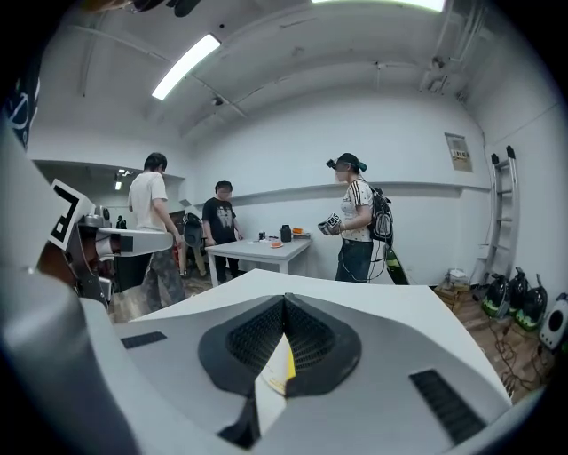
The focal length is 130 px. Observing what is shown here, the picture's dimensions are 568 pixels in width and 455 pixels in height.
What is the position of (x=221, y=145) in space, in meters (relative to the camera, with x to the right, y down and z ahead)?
(-1.297, -1.698, 2.362)

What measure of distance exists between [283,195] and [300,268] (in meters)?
1.156

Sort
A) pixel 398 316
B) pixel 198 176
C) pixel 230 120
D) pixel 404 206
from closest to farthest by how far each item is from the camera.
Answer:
1. pixel 398 316
2. pixel 404 206
3. pixel 230 120
4. pixel 198 176

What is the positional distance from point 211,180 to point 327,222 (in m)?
2.590

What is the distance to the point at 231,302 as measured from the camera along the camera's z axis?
40.3 cm

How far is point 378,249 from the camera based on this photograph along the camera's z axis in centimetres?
143.9

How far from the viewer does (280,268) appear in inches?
41.47

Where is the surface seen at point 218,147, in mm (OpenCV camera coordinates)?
(-1370, -1684, 2391)

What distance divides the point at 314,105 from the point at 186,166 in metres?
2.913

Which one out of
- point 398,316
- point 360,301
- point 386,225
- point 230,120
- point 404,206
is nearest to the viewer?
point 398,316

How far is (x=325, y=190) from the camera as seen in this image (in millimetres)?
1771

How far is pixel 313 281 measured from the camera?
0.558 meters

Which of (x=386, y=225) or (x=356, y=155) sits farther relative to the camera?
(x=356, y=155)

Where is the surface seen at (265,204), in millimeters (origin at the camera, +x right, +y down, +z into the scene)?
(-307, -377, 2169)

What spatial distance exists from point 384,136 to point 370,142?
0.731ft

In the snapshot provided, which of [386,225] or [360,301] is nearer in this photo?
[360,301]

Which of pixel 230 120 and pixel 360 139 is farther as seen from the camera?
pixel 230 120

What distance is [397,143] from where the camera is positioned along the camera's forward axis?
1239 mm

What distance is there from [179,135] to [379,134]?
386.3cm

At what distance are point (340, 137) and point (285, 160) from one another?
839 millimetres

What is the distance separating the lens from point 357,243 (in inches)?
36.51

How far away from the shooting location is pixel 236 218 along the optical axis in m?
2.447

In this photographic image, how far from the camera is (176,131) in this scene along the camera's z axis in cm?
215.9
